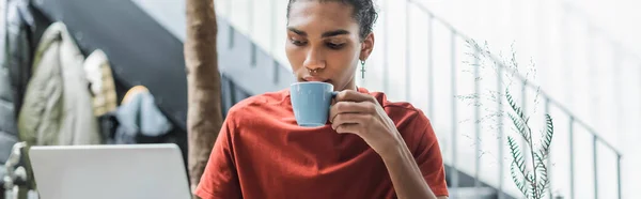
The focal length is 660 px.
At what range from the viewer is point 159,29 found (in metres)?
3.65

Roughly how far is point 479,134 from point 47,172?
197 centimetres

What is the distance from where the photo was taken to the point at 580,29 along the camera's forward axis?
9.34 feet

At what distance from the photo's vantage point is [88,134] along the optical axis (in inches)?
136

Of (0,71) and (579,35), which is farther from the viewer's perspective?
(0,71)

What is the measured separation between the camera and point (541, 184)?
118 centimetres

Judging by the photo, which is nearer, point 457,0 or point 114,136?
point 457,0

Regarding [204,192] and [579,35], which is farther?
[579,35]

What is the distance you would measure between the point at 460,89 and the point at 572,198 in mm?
741

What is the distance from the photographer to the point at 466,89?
3.00m

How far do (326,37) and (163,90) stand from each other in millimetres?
2714

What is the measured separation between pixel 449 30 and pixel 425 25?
0.41 ft

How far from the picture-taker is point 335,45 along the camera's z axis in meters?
1.12

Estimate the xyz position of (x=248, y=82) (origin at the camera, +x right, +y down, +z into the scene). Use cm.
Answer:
(-39, -9, 360)

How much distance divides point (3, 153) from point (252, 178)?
105 inches

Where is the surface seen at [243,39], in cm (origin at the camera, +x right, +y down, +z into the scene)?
(-42, -33, 360)

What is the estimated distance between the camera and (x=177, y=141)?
365cm

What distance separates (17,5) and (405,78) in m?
2.15

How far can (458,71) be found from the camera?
311 centimetres

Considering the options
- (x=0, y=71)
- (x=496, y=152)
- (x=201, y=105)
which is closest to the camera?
(x=201, y=105)

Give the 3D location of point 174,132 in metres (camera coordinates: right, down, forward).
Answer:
(-0.81, 0.18, 3.66)

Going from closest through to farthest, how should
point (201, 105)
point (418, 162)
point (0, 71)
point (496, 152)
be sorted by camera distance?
point (418, 162), point (201, 105), point (496, 152), point (0, 71)

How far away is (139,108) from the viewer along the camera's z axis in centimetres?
360
